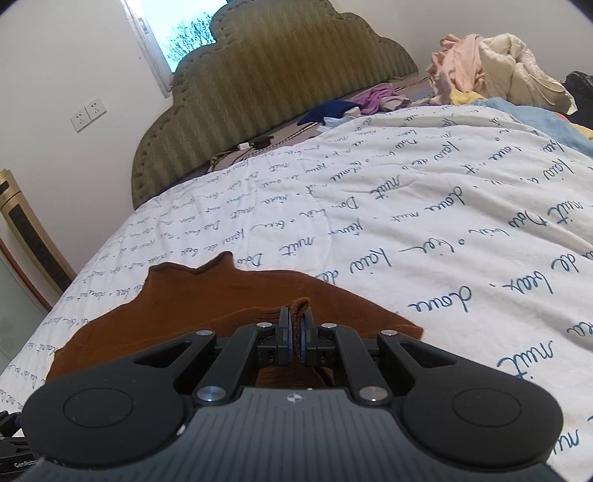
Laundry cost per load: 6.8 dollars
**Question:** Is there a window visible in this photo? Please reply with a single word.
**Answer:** Yes

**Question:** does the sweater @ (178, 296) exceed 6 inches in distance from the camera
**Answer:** yes

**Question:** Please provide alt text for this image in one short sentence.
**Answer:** A black gripper pinches a brown garment on a bed with a white sheet printed with writing.

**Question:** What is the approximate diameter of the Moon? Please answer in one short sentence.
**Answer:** The Moon is approximately 3,475 kilometres in diameter.

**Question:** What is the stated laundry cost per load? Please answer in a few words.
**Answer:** 6.8 dollars

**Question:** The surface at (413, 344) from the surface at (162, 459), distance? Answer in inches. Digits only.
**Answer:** 3

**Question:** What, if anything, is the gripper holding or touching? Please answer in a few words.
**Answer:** A brown garment

